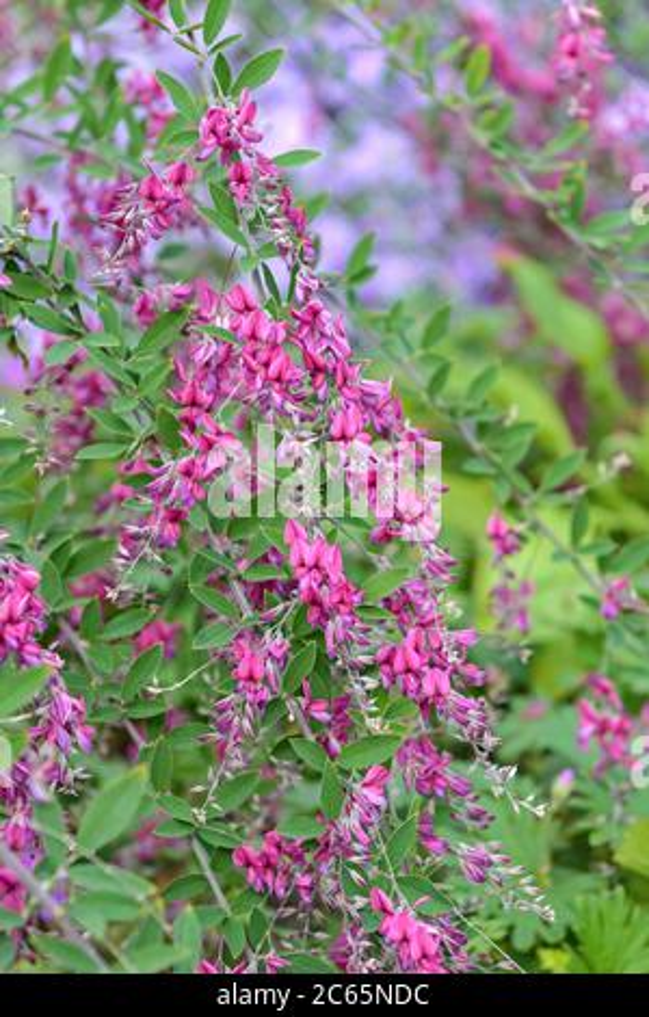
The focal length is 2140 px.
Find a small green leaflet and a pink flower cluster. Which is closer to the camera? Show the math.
Small green leaflet: pixel (113, 810), depth ≈ 61.6 cm
Pink flower cluster: pixel (256, 176), depth ≈ 75.1 cm
Compare the depths: 61.6 < 75.1
Closer: small green leaflet
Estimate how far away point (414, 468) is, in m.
0.787
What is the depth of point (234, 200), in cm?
76.1
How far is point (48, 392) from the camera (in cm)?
85.6
